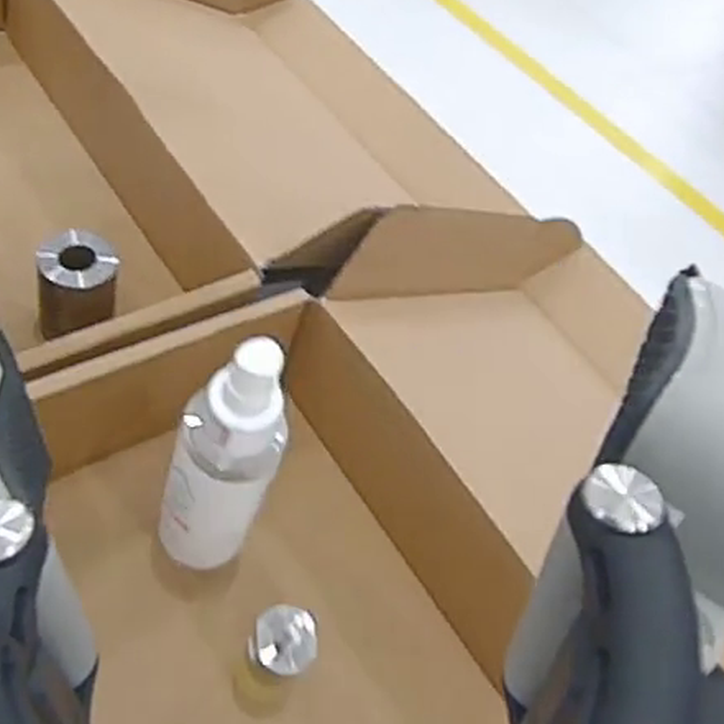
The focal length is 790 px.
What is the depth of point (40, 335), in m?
0.406
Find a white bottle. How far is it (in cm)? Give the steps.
Location: (224, 465)
Edges: (178, 439), (280, 467)
Apparent size = √((280 − 178)² + (467 − 439)²) = 106 px
Actual size ≈ 3.9 cm
Distance from the camera = focal length × actual size ÷ apparent size = 790 × 3.9 ÷ 106 = 29.1 cm
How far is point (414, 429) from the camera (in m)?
0.355
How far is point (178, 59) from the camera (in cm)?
51.4
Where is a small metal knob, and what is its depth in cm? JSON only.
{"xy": [283, 639], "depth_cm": 29.3}
